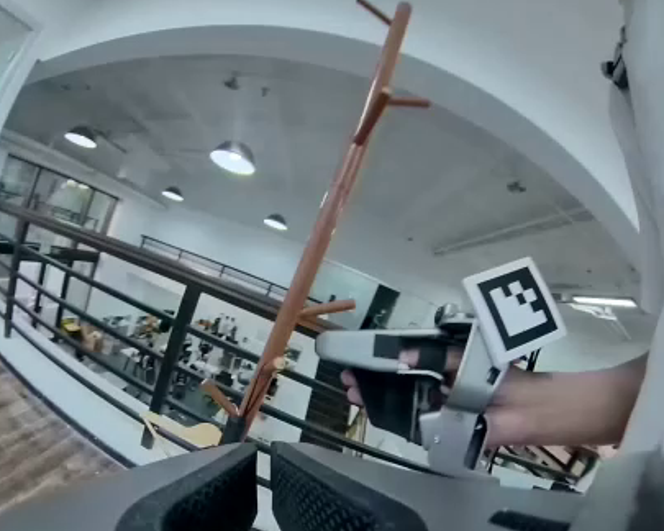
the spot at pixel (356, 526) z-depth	0.05 m
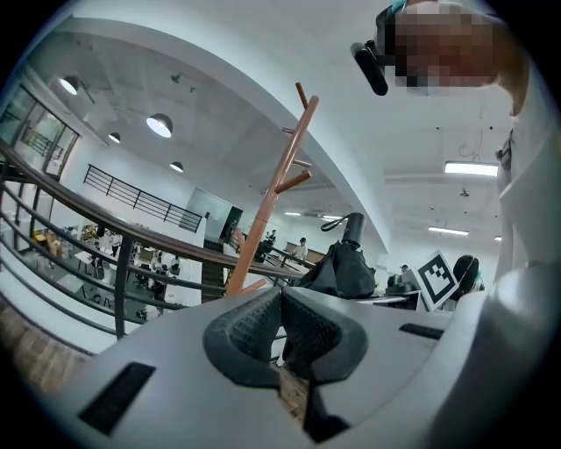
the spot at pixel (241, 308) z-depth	0.07 m
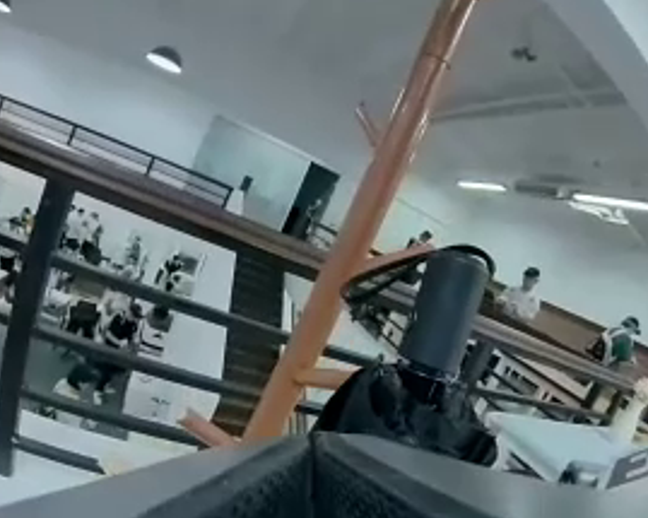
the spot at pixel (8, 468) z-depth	0.73 m
